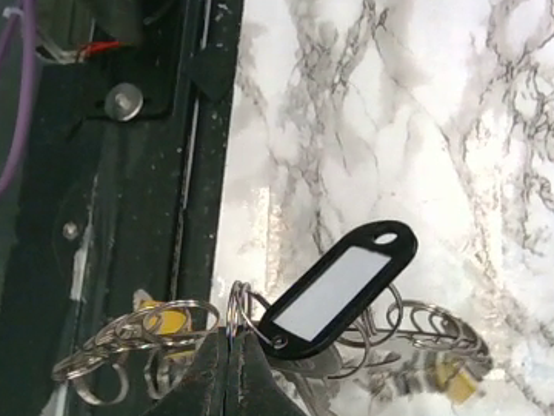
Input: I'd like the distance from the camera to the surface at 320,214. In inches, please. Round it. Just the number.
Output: 15
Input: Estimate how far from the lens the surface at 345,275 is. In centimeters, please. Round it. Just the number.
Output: 15
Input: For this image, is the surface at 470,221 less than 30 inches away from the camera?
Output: yes
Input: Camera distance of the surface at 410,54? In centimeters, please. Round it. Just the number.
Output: 42
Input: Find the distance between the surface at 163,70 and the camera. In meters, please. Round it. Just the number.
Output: 0.45
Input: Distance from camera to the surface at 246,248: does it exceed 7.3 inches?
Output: yes
